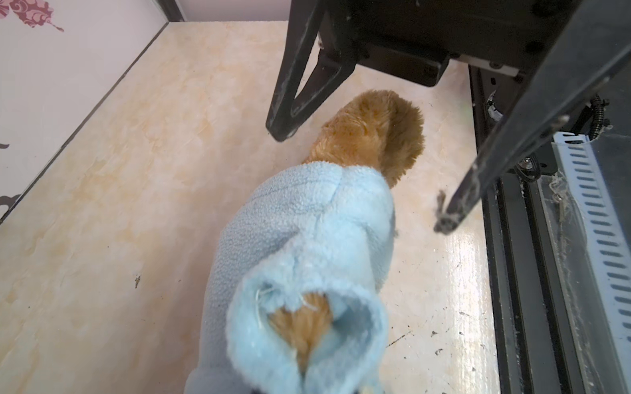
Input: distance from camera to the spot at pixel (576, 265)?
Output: ~30.3 centimeters
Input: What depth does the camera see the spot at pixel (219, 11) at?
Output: ~68.0 centimeters
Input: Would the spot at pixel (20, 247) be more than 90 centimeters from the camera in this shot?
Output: No
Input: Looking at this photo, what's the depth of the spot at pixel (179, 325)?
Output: ~31.4 centimeters
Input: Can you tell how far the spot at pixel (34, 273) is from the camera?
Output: ~36.2 centimeters
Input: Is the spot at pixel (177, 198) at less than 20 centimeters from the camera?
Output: No
